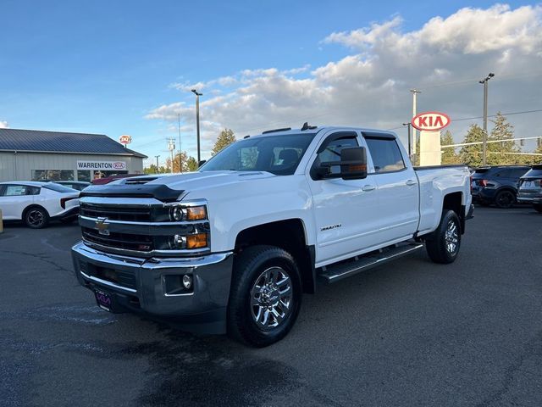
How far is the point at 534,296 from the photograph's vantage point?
16.4 ft

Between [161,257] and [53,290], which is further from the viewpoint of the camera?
[53,290]

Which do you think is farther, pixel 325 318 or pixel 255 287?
pixel 325 318

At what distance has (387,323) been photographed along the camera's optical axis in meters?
4.24

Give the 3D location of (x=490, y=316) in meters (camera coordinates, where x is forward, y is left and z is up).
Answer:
(4.36, -2.32, -1.19)

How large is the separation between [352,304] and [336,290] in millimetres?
599

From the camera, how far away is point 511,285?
5.50 m

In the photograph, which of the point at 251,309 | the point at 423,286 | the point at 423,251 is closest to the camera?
the point at 251,309

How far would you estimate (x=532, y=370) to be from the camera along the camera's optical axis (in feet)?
10.5

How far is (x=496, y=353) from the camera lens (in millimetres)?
3506

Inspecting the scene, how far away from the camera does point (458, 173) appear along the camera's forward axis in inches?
269

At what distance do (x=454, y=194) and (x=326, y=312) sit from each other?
3717mm

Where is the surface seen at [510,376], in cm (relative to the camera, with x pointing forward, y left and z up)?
(312, -181, -130)

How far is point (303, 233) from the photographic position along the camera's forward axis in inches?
158

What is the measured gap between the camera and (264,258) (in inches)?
142

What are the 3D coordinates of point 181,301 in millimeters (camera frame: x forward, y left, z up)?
(3176, 688, -754)

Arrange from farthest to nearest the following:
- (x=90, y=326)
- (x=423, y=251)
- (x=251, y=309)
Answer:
(x=423, y=251)
(x=90, y=326)
(x=251, y=309)

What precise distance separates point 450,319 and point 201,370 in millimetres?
2622

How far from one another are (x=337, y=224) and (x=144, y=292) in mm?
2096

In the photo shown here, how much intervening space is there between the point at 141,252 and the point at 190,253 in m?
0.48

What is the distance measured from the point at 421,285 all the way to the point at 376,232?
1.24 m

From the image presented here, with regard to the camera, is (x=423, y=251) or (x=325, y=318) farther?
(x=423, y=251)

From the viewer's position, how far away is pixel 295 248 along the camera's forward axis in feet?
13.6
